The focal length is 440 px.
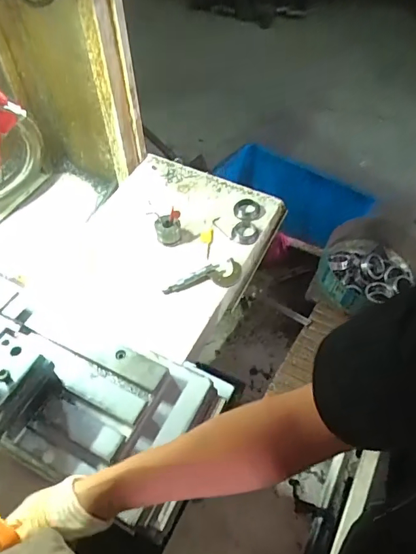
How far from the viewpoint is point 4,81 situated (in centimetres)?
105.2

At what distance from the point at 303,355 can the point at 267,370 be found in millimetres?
144

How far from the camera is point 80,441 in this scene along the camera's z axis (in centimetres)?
55.7

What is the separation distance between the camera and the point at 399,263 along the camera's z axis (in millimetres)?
897

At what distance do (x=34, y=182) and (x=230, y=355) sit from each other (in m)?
0.675

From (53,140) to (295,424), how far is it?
1097 millimetres

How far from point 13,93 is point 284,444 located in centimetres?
104.8

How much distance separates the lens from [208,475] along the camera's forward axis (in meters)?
0.454

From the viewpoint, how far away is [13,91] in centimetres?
108.7

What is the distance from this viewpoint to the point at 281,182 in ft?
5.402

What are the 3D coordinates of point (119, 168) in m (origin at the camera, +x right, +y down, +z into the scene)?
(-0.206, -0.254, 1.030)

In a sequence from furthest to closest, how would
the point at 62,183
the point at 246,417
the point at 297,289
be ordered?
1. the point at 62,183
2. the point at 297,289
3. the point at 246,417

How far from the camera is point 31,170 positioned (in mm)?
1091

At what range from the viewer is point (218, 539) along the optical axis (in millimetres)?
744

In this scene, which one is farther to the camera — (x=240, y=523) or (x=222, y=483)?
(x=240, y=523)

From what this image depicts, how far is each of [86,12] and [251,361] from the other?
2.462ft

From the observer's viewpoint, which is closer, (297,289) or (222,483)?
(222,483)

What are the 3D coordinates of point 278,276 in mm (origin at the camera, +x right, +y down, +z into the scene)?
(166, -2, 1045)

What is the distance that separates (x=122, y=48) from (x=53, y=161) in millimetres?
372

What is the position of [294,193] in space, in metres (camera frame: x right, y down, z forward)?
(0.323, -0.311, 1.650)

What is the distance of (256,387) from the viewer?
3.016 ft

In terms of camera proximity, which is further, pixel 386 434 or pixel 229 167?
pixel 229 167

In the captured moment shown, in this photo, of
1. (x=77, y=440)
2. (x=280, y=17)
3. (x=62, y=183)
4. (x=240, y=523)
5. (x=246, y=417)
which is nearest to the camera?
(x=246, y=417)
